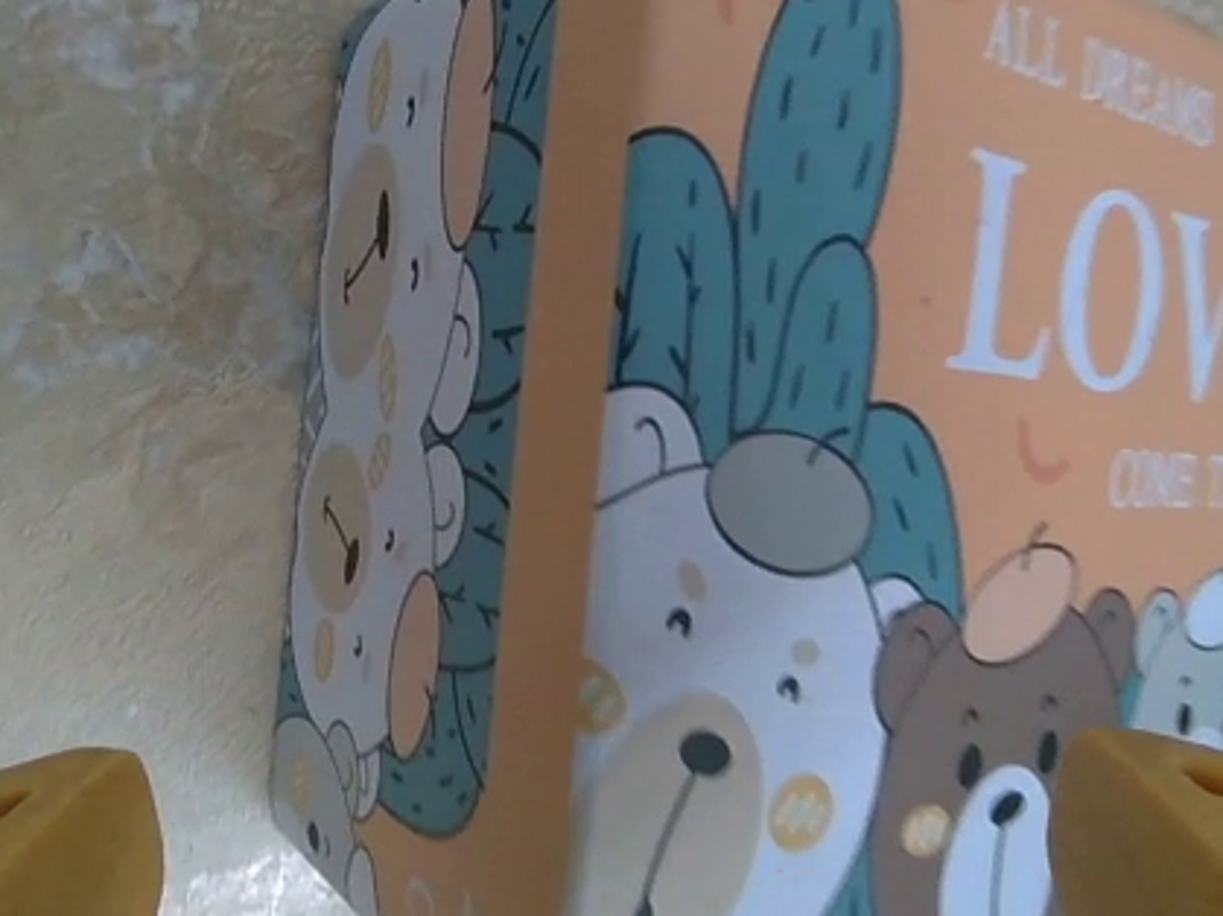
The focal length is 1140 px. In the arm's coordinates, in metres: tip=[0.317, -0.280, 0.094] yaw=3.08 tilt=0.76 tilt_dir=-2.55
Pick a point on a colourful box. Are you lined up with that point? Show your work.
Colourful box: pixel (865, 348)
Spot straight below the gripper: (525, 751)
Gap right in the picture ~ 0.036 m
Gap up in the picture ~ 0.036 m
Picture right, in the arm's axes = (cos(yaw), sin(yaw)) = (cos(3.08), sin(3.08)) = (-0.998, 0.062)
Picture up, in the arm's axes = (-sin(yaw), cos(yaw)) = (-0.062, -0.998)
Move = gap right * picture right + gap up * picture up = 0.036 * (-0.998, 0.062) + 0.036 * (-0.062, -0.998) = (-0.038, -0.034) m
New position = tip + move = (0.317, -0.280) + (-0.038, -0.034) = (0.279, -0.314) m
Distance to move = sqrt((-0.038)**2 + (-0.034)**2) = 0.051 m
Lined up (within 0.02 m)? 0.051 >= 0.02, so no
